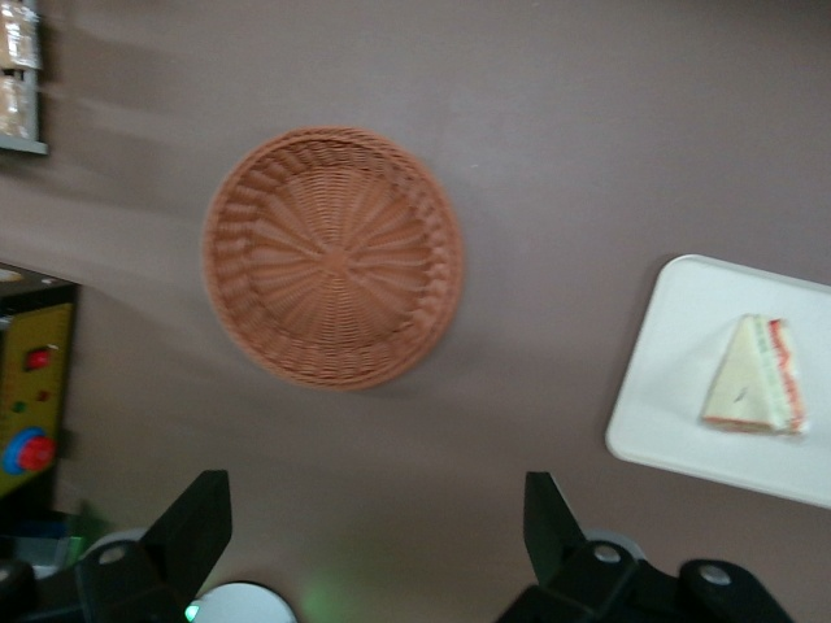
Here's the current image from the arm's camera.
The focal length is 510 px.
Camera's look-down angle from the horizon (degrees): 79 deg
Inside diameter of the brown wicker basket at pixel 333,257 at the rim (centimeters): 28 centimetres
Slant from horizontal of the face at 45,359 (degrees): 88 deg
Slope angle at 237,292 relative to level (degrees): 57 deg
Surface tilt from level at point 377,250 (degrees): 3 deg
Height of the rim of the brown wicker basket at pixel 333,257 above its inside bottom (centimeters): 4 centimetres
